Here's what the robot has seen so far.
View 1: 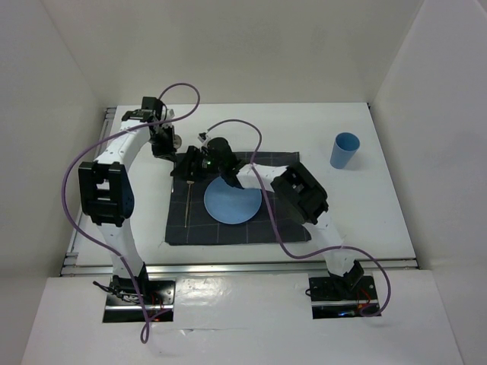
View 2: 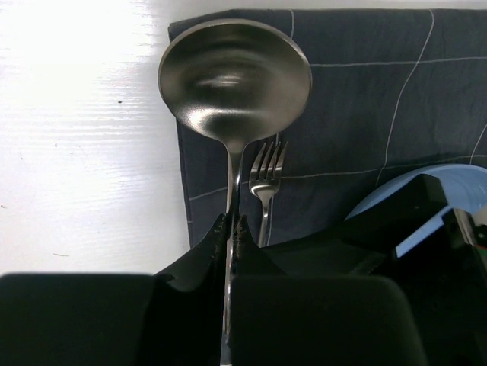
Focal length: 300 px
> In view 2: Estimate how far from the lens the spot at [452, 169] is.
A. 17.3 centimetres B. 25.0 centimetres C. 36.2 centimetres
B. 25.0 centimetres
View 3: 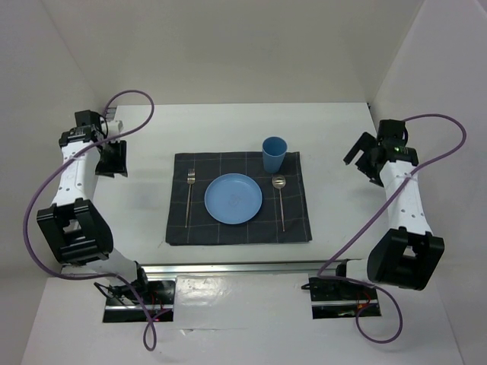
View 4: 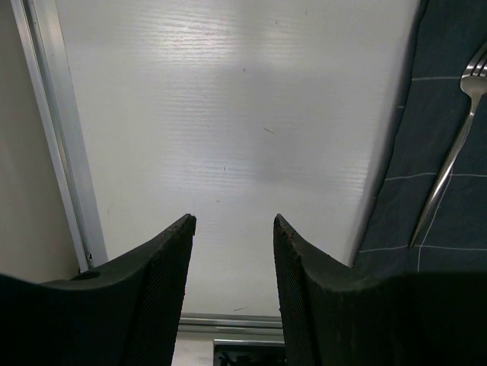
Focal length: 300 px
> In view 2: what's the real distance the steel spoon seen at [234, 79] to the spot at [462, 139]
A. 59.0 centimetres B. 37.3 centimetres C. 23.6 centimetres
C. 23.6 centimetres
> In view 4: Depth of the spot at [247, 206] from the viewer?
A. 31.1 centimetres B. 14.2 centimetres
A. 31.1 centimetres
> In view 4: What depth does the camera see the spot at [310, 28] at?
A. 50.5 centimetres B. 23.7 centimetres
B. 23.7 centimetres
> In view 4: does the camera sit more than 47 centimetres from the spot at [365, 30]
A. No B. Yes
A. No
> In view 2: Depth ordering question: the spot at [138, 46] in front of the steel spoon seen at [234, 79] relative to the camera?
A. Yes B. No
B. No
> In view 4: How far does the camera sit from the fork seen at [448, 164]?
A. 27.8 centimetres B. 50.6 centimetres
A. 27.8 centimetres
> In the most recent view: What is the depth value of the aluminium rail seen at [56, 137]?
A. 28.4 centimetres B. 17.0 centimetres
A. 28.4 centimetres
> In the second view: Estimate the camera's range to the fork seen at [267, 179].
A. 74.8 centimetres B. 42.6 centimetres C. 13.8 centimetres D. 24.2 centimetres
D. 24.2 centimetres
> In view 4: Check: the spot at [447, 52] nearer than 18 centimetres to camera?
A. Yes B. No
B. No
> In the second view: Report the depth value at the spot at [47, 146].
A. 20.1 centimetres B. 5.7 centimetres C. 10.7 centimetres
A. 20.1 centimetres
